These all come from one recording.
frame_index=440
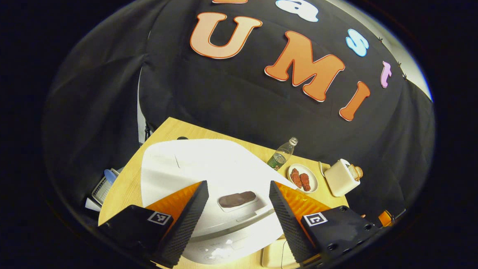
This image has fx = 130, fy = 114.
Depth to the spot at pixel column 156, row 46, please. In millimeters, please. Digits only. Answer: 450
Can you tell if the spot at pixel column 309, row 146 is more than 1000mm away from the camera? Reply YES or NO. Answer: NO
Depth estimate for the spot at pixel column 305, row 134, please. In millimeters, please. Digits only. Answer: 691
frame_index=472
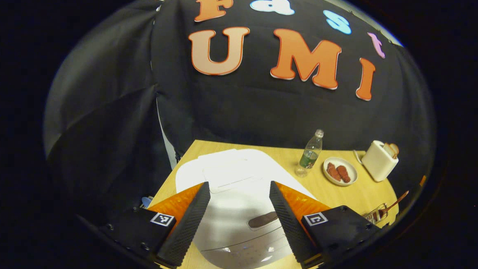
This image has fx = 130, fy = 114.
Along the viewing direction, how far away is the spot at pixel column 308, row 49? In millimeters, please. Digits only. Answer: 406
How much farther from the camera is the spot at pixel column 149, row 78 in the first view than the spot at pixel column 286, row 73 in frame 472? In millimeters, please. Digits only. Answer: 77
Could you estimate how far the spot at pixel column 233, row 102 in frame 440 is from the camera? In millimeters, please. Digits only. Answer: 621
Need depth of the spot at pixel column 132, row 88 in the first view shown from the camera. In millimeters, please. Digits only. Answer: 534
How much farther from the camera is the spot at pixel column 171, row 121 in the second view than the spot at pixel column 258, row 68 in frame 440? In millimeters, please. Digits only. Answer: 295
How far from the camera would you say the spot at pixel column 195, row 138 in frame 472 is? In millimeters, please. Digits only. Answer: 840
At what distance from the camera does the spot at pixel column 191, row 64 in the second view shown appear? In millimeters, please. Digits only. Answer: 568
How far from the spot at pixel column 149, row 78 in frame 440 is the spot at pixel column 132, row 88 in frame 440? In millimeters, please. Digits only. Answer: 124
